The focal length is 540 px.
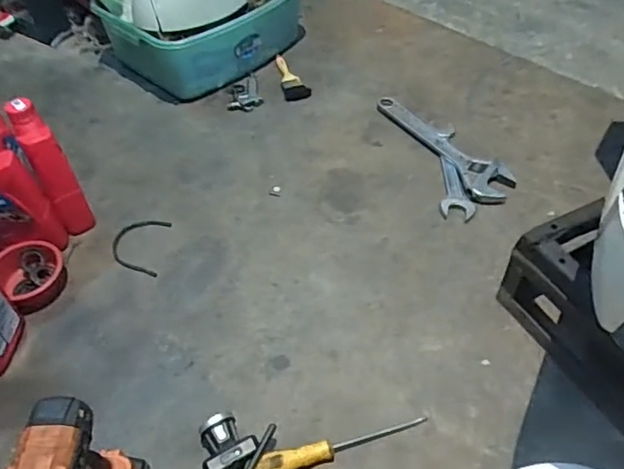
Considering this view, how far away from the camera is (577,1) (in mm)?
1856

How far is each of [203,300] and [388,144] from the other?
20.89 inches

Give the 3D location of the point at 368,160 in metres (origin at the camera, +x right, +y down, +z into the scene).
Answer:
(0.118, -0.156, 1.146)

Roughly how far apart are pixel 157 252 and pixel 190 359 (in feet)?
0.755

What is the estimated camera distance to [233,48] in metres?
1.277

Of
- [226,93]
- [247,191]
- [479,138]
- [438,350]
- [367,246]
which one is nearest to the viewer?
[438,350]

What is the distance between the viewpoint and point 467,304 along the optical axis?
2.932 ft

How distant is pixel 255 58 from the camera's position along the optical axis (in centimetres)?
134.3

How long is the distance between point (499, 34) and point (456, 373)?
3.589 feet

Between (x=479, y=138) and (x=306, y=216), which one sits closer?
(x=306, y=216)

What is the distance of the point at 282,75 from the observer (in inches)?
53.35

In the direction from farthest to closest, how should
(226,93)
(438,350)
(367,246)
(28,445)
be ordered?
(226,93) → (367,246) → (438,350) → (28,445)

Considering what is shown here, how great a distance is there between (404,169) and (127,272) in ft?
1.892

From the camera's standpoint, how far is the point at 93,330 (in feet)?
2.889

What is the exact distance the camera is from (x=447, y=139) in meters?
1.163

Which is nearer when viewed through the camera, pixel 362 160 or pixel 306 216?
pixel 306 216

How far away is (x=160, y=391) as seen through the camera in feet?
2.576

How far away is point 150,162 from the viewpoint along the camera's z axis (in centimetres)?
116.2

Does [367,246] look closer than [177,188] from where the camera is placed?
Yes

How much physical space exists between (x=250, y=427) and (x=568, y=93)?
1.079 metres

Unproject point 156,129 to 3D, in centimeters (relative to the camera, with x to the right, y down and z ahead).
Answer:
(-35.4, -23.9, 124.1)

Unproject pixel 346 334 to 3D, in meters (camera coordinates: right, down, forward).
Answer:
(0.055, 0.160, 0.869)

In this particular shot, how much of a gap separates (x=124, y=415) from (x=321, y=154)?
65.0 centimetres
